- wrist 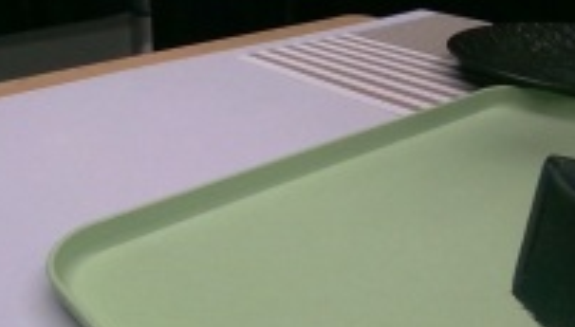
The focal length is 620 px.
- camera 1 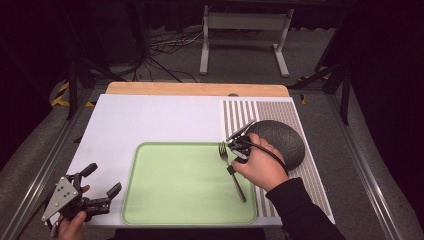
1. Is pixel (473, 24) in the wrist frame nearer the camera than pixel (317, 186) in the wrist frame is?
Nope.
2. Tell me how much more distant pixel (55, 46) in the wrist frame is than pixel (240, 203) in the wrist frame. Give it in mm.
The gap is 1413 mm.
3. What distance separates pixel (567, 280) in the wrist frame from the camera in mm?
Maybe 91 mm.
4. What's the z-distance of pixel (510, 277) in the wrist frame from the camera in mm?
Around 281 mm.
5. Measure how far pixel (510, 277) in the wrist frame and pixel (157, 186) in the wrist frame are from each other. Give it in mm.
I get 181 mm.
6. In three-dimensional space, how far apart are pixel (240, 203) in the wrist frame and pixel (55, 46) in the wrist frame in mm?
My estimate is 1598 mm.
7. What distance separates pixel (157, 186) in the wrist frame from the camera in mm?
342 mm.
